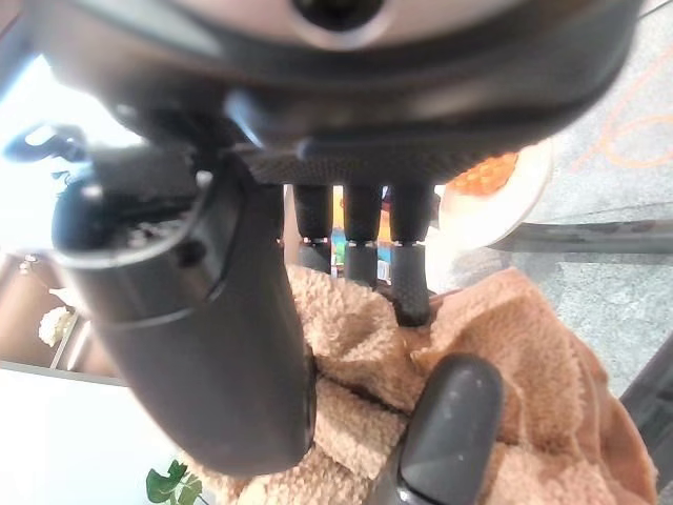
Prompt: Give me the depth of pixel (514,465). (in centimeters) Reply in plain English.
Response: Along the camera's viewing axis, pixel (514,465) is 7.5 cm out.

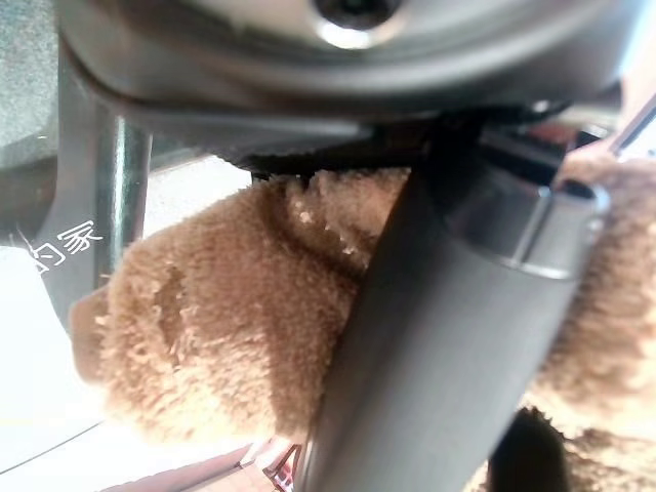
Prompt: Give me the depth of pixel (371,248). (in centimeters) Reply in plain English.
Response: Along the camera's viewing axis, pixel (371,248) is 7.7 cm out.

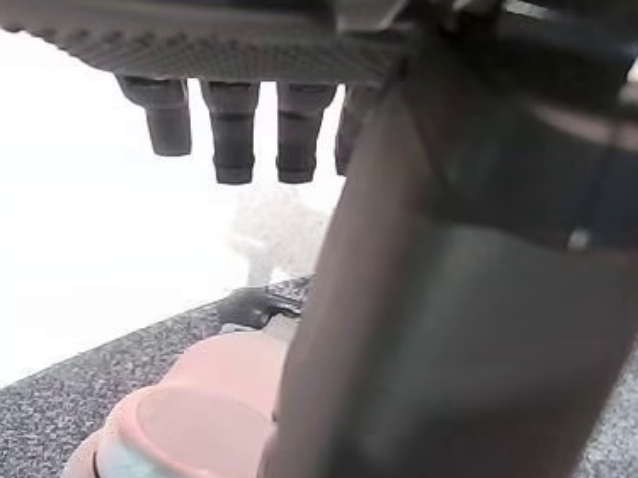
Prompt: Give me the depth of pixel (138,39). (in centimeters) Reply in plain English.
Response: Along the camera's viewing axis, pixel (138,39) is 7.1 cm out.

